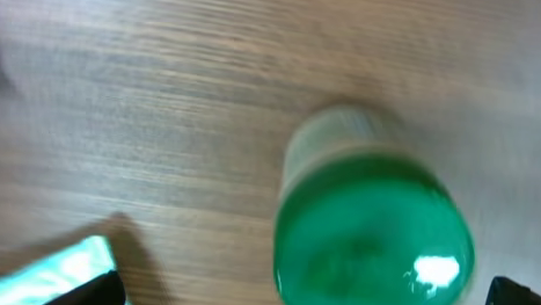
Operator: The point at column 330, row 125: less than 90 millimetres from camera?
Robot: no
Operator: Along the viewing direction, how far away is the point at column 436, row 234 in mm? Roughly is fine. Don't use digits.
Robot: one hundred six millimetres
Operator: If I'm looking through this camera, how far away is the point at column 448, row 21 in mm? Roughly is fine. Don't use digits.
Robot: one hundred sixty-five millimetres
Operator: Next, the distance between the point at column 65, row 74 and the point at column 330, row 125. Measure in mm. Roughly is fine. Don't use digits.
Robot: one hundred thirty-one millimetres
Operator: Verify: the point at column 221, row 7 has smaller depth from the camera than the point at column 80, row 304.
Robot: no
